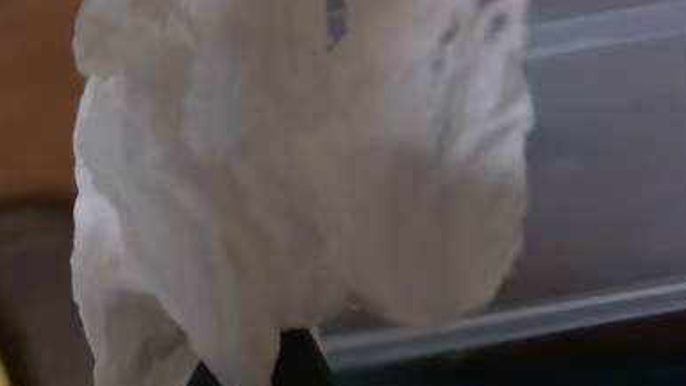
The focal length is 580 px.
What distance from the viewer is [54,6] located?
29.7 cm

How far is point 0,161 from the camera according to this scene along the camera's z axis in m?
0.271

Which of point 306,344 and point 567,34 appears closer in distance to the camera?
point 306,344

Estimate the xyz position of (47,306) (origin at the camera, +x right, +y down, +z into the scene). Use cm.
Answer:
(-13.5, 5.3, 25.3)

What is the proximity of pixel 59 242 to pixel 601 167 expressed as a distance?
0.258m

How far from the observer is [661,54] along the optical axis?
0.314 m

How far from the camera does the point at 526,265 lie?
10.86 inches

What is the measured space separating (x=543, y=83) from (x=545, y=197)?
60mm

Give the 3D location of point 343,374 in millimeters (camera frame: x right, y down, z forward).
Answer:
(-1, 77, 258)

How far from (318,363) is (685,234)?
0.260 metres

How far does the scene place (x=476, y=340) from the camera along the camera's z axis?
10.46 inches

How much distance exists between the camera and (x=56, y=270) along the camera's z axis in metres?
0.257

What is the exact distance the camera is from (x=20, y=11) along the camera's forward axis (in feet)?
0.966

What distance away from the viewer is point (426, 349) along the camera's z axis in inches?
10.37

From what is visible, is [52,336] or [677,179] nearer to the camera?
[52,336]

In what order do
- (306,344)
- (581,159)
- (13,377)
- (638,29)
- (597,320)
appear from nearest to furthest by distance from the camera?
(306,344)
(13,377)
(597,320)
(581,159)
(638,29)

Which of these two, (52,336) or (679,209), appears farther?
(679,209)

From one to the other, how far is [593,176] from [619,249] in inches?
1.37

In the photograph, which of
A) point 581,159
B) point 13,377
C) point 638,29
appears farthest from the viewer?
point 638,29

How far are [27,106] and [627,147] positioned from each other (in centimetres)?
29.9

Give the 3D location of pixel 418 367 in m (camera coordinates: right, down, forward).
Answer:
(0.031, 0.073, 0.261)

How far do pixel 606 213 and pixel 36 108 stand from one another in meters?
0.283

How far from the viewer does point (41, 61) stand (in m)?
0.287
